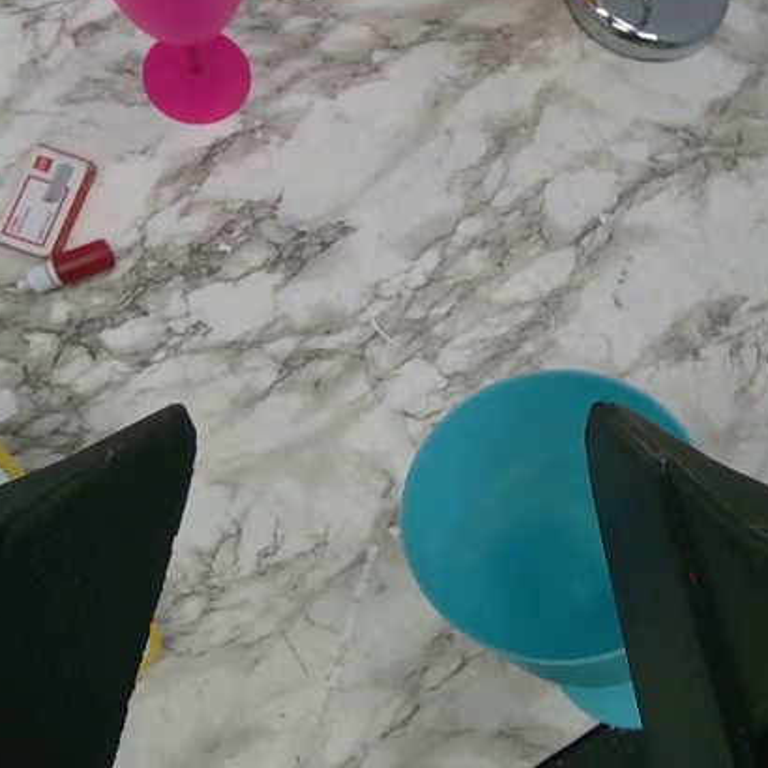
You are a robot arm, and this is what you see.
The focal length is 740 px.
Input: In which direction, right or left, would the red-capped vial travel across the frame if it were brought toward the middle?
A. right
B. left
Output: A.
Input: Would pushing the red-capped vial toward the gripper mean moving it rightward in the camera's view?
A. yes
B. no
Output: A.
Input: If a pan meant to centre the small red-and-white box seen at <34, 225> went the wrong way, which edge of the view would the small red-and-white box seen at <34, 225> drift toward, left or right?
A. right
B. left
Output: B.
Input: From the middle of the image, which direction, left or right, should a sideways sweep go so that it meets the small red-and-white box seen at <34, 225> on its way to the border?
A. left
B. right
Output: A.
